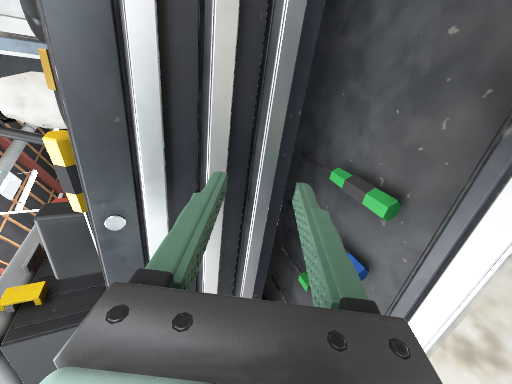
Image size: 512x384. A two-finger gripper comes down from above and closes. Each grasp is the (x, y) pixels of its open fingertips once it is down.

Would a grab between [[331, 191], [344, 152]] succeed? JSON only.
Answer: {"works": false, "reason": "off_balance"}

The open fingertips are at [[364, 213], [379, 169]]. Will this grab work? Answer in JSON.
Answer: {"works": true}

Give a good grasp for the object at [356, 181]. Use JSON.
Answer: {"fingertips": [[357, 203], [372, 173]]}

